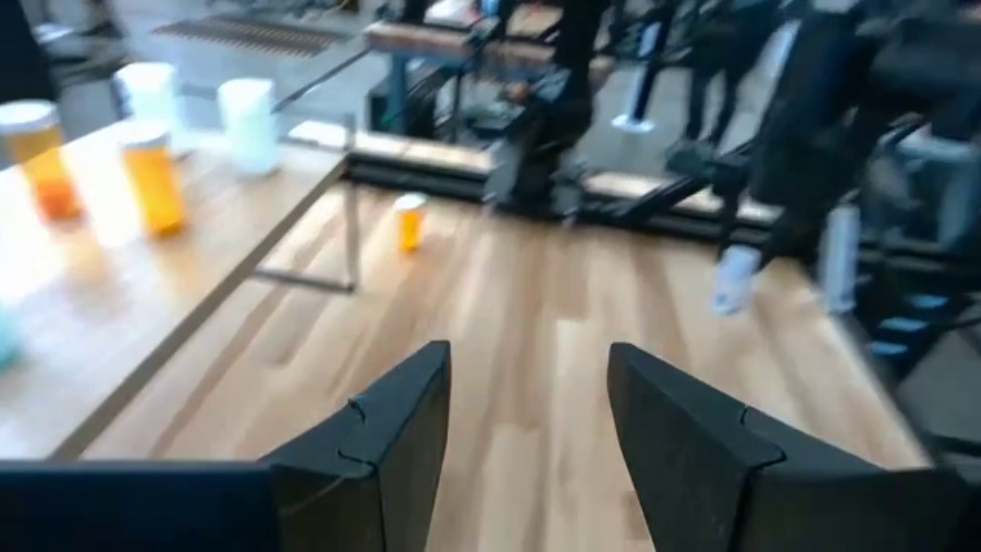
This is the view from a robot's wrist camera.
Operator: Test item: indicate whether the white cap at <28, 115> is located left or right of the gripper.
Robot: left
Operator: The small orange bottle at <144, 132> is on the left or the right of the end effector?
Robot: left
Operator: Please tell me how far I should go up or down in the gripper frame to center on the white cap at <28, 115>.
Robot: up by 4.8 cm
